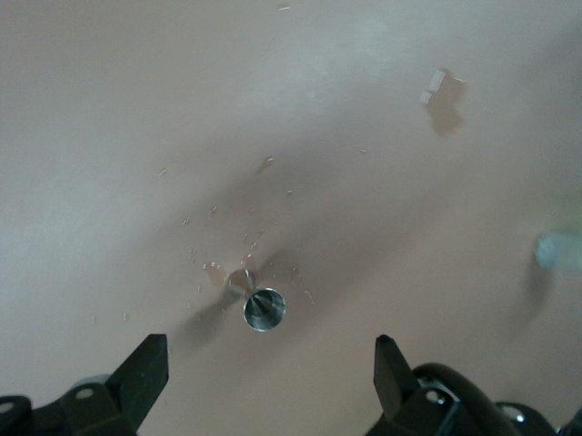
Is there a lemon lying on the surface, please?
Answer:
No, there isn't
Need to know the nearer one: pixel column 535, row 54 or pixel column 361, row 116.
Answer:
Pixel column 361, row 116
What is the depth value of pixel column 266, row 282?
Answer:
51.2 cm
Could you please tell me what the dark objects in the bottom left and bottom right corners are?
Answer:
Parts of the black gripper
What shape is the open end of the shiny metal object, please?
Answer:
Round
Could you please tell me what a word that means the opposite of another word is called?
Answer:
It is called an antonym.
